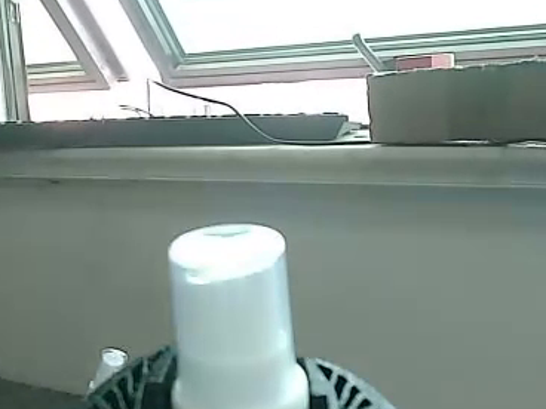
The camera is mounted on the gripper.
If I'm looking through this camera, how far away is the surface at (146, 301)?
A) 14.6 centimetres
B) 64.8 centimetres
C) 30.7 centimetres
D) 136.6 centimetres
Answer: B
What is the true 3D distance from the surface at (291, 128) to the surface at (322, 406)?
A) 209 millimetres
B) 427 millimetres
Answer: B
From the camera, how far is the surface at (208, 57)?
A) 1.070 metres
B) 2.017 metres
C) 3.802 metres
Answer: A
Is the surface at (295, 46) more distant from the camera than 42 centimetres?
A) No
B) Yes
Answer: B
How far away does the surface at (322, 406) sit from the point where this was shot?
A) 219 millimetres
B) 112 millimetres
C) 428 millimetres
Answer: B
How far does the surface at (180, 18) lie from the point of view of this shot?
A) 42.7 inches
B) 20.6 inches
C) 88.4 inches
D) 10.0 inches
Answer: A
